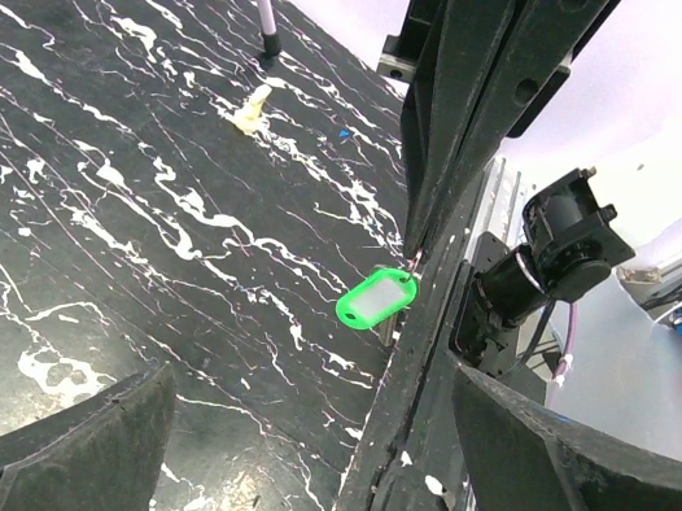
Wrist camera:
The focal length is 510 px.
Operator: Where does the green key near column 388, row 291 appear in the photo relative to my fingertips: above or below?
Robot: above
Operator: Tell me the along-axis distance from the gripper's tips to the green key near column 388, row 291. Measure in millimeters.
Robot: 82
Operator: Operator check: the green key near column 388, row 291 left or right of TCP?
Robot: right
